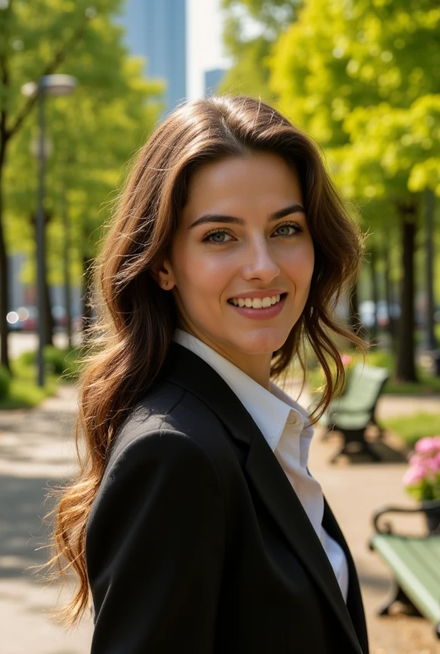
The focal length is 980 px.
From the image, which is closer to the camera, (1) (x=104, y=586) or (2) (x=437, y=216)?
(1) (x=104, y=586)

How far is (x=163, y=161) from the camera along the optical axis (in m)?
1.87

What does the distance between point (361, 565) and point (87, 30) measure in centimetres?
1897

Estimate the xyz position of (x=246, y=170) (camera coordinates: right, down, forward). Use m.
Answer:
(0.05, -0.29, 1.83)

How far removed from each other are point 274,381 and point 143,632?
52.6 inches

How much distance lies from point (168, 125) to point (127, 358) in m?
0.48

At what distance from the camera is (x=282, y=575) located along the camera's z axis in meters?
1.58

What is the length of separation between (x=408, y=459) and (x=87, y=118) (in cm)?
2048

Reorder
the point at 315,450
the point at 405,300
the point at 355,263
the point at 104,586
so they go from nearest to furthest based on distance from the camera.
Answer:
the point at 104,586 → the point at 355,263 → the point at 315,450 → the point at 405,300

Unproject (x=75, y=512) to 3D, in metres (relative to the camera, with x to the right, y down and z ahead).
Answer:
(-0.30, 0.38, 2.00)

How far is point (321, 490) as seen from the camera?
2.05 meters

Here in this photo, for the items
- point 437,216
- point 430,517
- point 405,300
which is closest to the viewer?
point 430,517

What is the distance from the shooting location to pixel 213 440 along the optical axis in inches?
61.9

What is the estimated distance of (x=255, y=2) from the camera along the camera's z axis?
31177 millimetres

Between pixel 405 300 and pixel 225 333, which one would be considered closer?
pixel 225 333

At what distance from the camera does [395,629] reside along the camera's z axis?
19.2 ft

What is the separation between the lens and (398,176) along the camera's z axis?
49.4 ft

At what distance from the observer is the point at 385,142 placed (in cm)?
1247

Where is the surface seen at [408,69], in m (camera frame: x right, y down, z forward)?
(2.42, -3.31, 12.53)

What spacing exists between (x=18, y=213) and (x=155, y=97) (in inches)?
559

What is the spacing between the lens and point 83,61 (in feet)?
78.7

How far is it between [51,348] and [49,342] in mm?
3145
